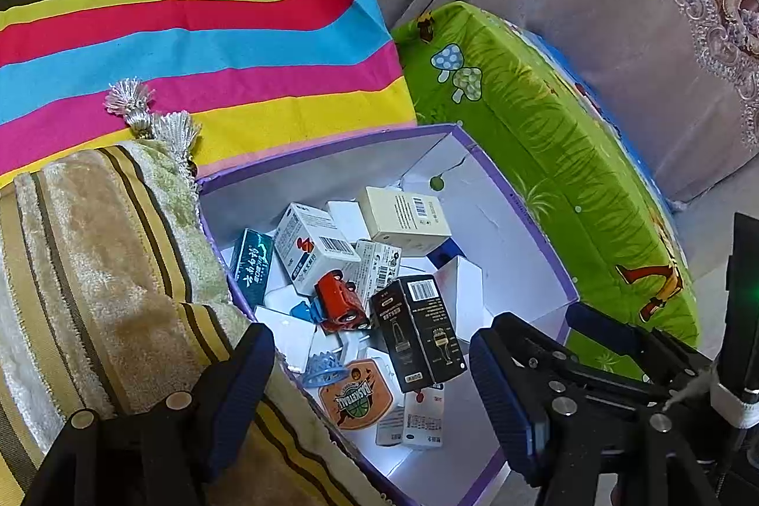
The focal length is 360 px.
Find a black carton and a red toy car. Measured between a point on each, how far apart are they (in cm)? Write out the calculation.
Black carton: at (424, 335), depth ≈ 24.9 cm
Red toy car: at (340, 303), depth ≈ 25.2 cm
Difference across the image ≈ 6.4 cm
Depth difference = 25.2 - 24.9 = 0.3 cm
Straight-line distance = √(difference across the image² + depth difference²) = √(6.4² + 0.3²) = 6.4 cm
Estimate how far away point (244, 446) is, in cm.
8.3
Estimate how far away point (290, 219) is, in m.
0.285
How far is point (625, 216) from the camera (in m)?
0.435
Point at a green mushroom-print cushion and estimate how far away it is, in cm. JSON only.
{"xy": [540, 135], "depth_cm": 47.0}
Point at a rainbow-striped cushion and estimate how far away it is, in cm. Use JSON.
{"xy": [143, 7], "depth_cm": 23.1}
